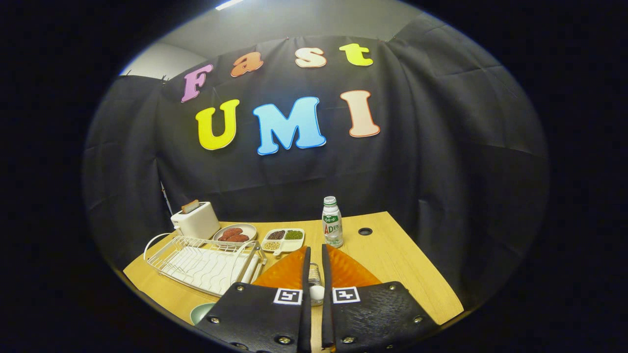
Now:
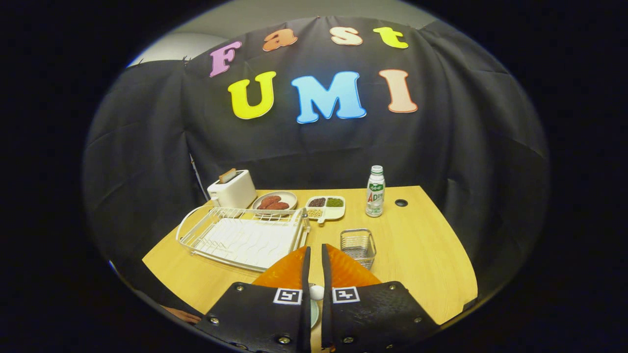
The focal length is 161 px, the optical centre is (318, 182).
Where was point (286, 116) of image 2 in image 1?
[248, 147]
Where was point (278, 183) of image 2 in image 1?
[240, 215]
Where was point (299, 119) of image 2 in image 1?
[260, 151]
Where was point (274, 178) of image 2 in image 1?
[236, 210]
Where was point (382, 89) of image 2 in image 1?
[343, 113]
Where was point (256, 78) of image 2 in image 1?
[221, 107]
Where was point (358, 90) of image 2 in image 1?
[318, 117]
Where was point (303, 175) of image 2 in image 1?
[266, 207]
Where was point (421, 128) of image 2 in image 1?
[385, 150]
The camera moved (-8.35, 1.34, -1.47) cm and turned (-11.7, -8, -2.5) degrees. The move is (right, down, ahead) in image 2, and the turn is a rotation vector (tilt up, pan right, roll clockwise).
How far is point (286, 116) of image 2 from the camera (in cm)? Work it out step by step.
In image 1: (248, 147)
Lens distortion: too large to triangulate
Depth by eye: about 74.1 cm
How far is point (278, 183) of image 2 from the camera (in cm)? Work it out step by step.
In image 1: (240, 215)
Lens distortion: too large to triangulate
Depth by eye: about 91.1 cm
